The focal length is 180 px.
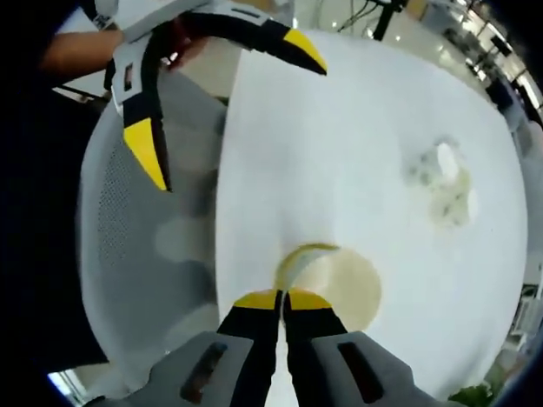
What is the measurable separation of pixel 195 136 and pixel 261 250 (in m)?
0.186

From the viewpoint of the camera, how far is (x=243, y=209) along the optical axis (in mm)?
240

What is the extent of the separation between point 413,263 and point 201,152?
0.360 meters

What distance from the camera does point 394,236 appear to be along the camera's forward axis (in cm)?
21.8

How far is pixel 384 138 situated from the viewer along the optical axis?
0.792 ft

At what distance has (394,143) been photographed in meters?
0.239

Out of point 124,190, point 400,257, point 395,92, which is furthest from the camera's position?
point 395,92

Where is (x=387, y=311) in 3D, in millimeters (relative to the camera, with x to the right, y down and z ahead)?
(172, 162, 199)

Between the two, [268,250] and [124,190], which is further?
[268,250]

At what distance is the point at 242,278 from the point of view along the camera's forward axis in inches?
8.89

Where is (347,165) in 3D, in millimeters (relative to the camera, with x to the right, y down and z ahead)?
(105, -54, 239)

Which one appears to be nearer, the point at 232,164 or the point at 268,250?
the point at 268,250

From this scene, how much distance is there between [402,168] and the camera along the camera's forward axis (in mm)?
232

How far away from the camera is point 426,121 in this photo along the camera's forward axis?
24.2 centimetres

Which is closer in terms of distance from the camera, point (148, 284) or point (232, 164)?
point (148, 284)

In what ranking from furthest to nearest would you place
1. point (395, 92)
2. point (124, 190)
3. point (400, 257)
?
point (395, 92)
point (400, 257)
point (124, 190)

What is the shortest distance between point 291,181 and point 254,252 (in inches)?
4.11

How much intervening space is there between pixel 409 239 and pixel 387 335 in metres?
0.159

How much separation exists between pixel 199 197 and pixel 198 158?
2.23 inches

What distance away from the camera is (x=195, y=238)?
242 mm

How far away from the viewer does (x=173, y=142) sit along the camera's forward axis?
21.3cm

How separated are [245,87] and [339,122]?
171 mm

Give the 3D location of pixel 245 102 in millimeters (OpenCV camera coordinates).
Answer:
(-44, -167, 269)
